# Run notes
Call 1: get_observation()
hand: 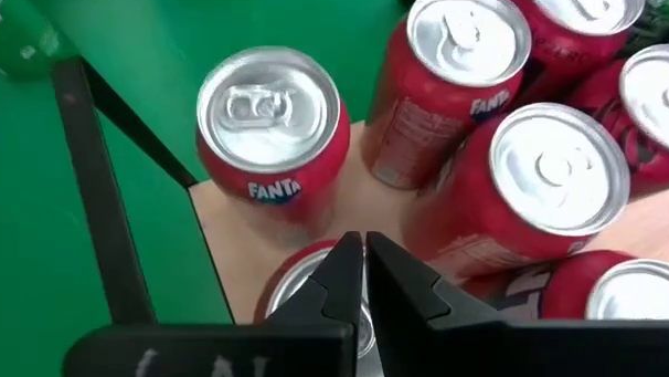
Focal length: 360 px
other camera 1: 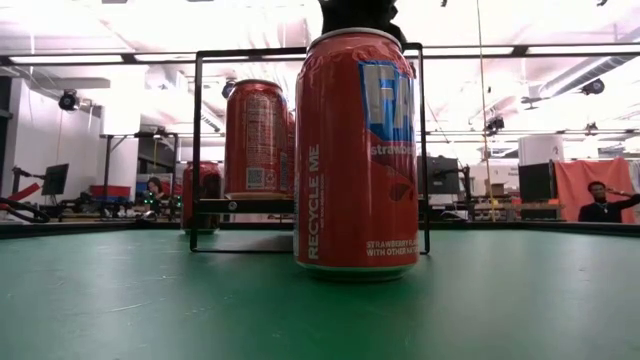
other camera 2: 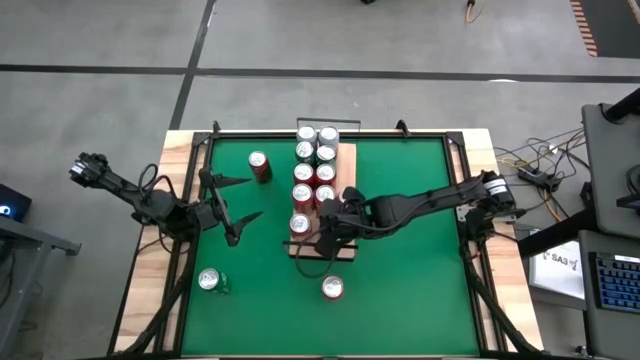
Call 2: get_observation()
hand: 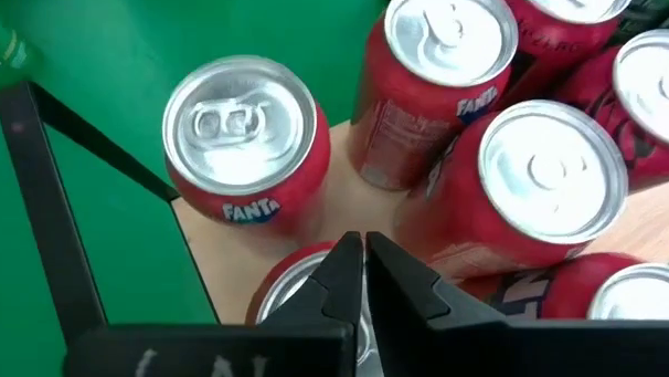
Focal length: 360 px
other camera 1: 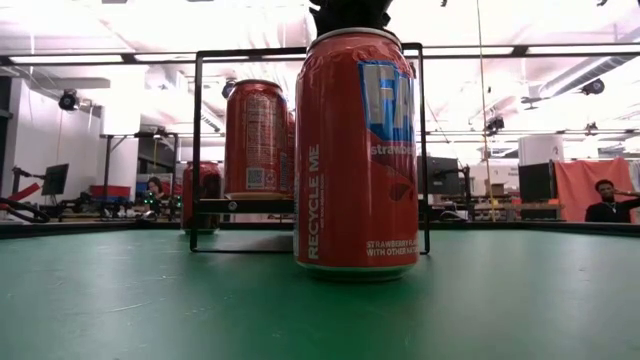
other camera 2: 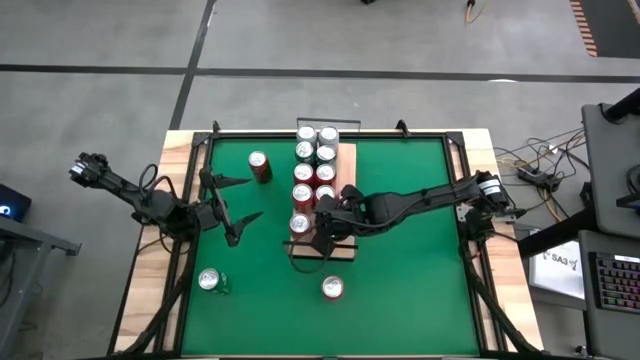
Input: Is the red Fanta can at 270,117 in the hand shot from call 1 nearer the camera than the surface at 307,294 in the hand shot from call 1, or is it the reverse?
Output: surface at 307,294 in the hand shot from call 1
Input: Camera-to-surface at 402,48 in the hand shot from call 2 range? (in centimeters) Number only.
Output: 14.1
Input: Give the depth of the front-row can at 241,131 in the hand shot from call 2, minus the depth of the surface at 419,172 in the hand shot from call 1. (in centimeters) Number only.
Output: -9.1
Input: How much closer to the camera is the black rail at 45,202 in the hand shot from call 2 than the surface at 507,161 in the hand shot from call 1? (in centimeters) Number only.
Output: 3.5
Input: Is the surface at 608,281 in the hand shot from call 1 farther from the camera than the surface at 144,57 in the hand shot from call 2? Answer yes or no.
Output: no
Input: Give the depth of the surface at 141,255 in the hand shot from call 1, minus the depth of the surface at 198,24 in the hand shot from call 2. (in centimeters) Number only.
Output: -6.0
